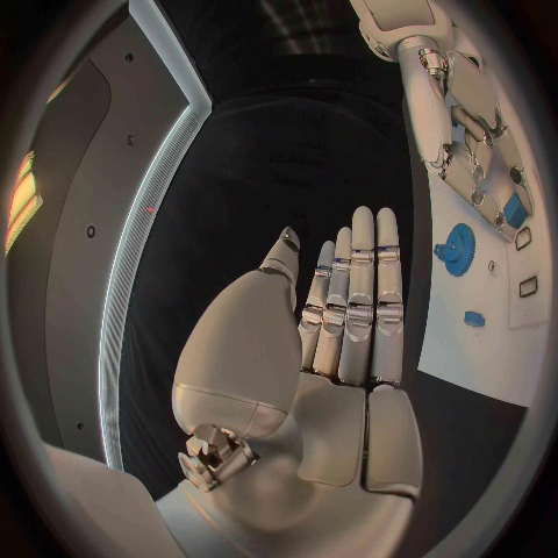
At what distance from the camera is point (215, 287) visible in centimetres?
69.3

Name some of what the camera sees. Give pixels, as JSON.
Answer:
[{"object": "blue gear", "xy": [456, 249]}]

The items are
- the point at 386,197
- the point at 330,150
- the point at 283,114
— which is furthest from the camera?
the point at 283,114

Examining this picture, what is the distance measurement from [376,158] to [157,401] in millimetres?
1579

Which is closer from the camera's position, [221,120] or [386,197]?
[386,197]

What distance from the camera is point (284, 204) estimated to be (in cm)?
67.9

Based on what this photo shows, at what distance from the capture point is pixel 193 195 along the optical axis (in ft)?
2.931

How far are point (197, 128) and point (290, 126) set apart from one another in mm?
1011

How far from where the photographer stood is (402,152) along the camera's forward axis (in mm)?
550

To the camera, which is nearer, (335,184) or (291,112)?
(335,184)

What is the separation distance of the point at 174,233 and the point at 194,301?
1.475 feet

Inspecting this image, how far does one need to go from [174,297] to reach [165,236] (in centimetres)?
40.1

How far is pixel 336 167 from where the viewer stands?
0.641 metres

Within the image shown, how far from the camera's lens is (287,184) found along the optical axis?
0.695m

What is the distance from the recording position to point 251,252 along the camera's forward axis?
0.674 m

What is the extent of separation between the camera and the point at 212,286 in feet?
2.296

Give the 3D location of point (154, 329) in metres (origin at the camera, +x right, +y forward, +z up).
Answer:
(-0.785, 0.769, -0.250)

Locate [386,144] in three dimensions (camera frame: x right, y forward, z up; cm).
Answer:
(53.3, 58.3, 54.5)
